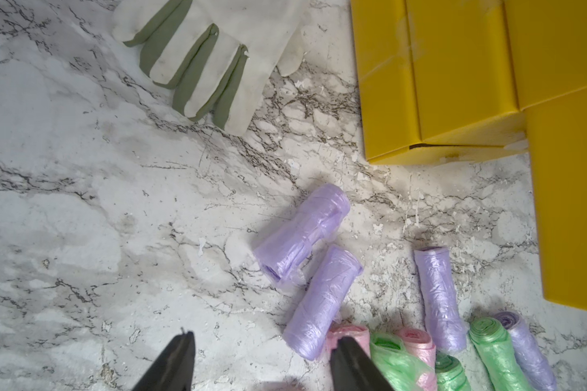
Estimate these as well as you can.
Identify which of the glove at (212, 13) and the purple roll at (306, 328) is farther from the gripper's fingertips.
glove
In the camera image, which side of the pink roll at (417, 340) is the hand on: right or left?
left
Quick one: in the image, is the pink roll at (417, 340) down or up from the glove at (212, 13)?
down
